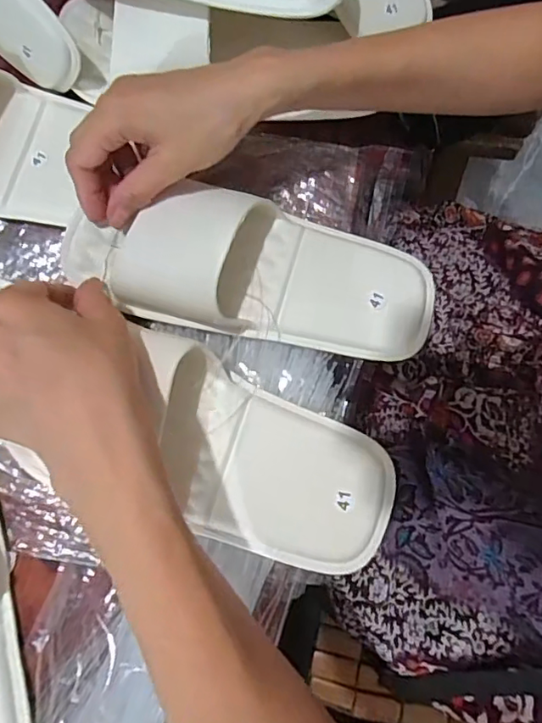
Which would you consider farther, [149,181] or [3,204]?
[3,204]

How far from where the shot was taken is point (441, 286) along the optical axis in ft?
1.622

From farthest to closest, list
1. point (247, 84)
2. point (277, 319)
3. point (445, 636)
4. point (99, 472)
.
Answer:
point (445, 636), point (277, 319), point (247, 84), point (99, 472)

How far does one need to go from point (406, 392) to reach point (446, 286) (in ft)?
0.353

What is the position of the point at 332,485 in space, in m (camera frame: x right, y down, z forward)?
(0.034, 0.064, 0.321)

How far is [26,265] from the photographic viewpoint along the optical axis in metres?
0.368

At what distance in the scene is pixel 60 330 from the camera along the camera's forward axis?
25.3 centimetres

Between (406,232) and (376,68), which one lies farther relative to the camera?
(406,232)

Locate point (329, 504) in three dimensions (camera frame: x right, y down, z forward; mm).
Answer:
(32, 74, 320)

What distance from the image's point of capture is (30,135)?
363 millimetres

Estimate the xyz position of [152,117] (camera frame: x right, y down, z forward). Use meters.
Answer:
(-0.065, -0.133, 0.273)

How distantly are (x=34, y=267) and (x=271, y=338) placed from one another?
17.3 cm

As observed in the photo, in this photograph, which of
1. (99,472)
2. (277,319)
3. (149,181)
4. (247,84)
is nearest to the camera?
(99,472)

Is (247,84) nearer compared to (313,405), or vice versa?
(247,84)

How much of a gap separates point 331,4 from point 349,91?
0.061m

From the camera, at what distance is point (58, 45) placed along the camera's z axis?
327mm

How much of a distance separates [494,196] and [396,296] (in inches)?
34.78

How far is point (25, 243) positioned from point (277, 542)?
0.253 m

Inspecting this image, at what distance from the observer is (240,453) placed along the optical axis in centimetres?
32.6

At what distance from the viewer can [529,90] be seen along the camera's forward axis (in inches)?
12.61

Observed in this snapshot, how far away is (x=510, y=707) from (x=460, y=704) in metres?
0.037

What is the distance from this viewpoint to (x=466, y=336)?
1.486ft

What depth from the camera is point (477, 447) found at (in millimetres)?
406
